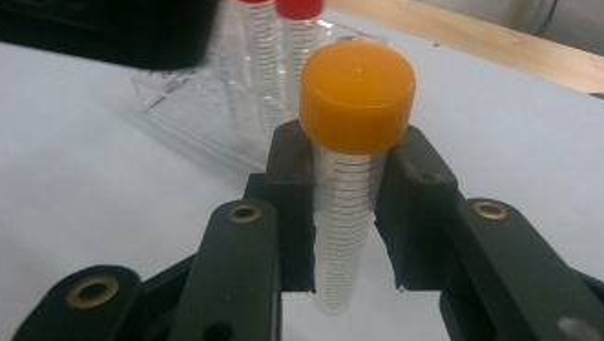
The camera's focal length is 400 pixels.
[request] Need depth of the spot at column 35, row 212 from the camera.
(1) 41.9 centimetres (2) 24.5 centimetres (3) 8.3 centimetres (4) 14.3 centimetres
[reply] (2)
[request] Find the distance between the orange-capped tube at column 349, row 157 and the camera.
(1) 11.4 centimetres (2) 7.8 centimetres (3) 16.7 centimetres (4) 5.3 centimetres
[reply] (2)
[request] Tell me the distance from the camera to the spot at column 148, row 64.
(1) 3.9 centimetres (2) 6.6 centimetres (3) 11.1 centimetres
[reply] (2)
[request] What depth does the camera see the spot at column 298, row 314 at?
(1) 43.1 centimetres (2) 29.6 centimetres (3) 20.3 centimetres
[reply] (3)
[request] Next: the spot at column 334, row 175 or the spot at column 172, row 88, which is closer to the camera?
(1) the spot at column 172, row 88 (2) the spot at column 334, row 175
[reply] (2)
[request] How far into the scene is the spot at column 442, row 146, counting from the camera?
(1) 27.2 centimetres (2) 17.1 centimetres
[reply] (1)
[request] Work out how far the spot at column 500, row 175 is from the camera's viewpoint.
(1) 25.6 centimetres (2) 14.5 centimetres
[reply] (1)
